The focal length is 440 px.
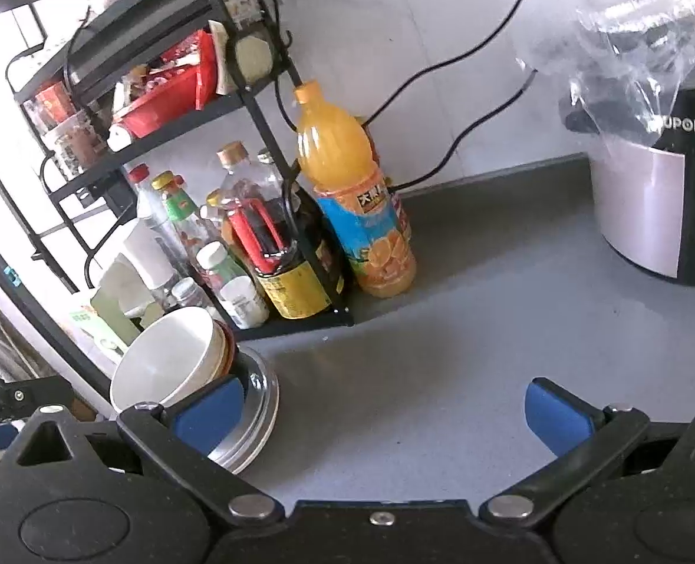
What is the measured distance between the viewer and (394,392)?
0.467 meters

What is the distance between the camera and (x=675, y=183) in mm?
312

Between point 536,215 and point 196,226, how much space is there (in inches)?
19.38

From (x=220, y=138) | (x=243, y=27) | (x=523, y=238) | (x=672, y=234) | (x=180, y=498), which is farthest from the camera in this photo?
(x=220, y=138)

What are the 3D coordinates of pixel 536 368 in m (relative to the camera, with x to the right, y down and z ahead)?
(0.192, 0.090, 0.414)

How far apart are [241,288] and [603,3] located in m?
0.648

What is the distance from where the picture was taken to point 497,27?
485mm

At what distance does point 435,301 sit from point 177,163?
48.9cm

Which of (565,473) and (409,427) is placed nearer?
(565,473)

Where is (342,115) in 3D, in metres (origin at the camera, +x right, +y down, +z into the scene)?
(-0.007, -0.184, 0.461)

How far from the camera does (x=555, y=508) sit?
0.178ft

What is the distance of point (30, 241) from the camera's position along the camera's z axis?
43.23 inches

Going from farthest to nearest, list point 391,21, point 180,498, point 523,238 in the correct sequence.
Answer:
1. point 523,238
2. point 391,21
3. point 180,498

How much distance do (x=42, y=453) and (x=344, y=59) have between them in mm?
598

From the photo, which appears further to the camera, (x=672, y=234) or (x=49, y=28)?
(x=49, y=28)

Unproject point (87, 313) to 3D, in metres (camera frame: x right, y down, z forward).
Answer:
(-0.407, 0.050, 0.597)

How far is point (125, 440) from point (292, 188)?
43.3 cm

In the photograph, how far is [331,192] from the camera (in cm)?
49.3

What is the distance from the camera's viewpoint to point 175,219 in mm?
589

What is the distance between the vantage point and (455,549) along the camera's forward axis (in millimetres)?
48

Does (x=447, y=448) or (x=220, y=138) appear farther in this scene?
(x=220, y=138)

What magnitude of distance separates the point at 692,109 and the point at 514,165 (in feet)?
1.223

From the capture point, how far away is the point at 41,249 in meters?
1.114
